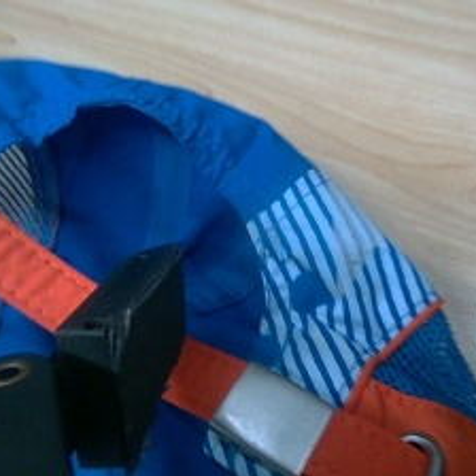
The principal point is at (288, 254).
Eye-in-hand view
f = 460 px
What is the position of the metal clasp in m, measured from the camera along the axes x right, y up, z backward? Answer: -0.004, -0.031, -0.089
